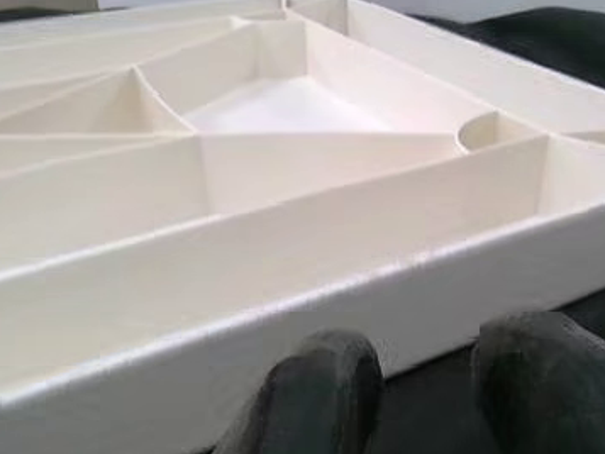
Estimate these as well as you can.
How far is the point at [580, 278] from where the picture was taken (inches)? approximately 7.8 inches
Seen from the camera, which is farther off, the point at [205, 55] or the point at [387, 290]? the point at [205, 55]
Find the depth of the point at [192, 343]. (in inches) approximately 5.3 inches
